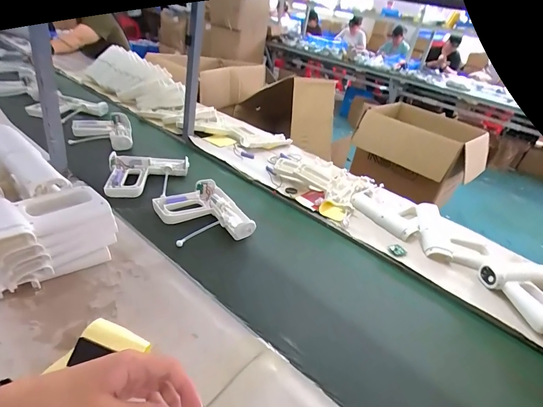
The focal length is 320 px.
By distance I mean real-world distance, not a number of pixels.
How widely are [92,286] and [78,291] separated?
0.023 m

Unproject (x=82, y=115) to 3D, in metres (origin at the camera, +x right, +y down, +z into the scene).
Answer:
(-0.737, -0.345, 1.266)

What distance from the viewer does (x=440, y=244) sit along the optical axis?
0.878 metres

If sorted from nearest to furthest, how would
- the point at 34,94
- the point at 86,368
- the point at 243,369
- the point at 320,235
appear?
the point at 86,368 → the point at 243,369 → the point at 320,235 → the point at 34,94

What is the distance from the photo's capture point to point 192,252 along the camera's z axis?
0.740m

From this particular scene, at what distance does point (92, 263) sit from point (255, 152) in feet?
2.264

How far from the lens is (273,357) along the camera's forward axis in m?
0.529

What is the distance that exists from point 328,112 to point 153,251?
1.187 metres

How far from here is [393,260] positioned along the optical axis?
32.03 inches

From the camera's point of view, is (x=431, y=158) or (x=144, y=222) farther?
(x=431, y=158)

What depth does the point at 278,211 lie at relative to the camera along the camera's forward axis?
0.920 meters

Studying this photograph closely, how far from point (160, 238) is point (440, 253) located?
0.694 metres

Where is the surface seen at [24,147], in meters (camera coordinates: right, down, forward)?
(-0.453, -0.102, 0.595)

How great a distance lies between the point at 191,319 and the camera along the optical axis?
0.558 metres

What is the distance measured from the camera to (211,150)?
115.3cm

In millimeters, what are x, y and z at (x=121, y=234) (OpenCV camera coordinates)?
(-326, 66, 703)

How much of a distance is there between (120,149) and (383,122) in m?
1.171

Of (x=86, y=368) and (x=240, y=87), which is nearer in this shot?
(x=86, y=368)

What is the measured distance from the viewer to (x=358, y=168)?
1749 millimetres

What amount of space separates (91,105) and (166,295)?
1.013 meters

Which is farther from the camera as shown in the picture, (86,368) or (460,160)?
(460,160)

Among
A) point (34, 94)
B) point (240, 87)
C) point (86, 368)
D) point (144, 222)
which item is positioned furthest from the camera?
point (240, 87)

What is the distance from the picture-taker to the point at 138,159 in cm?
97.3
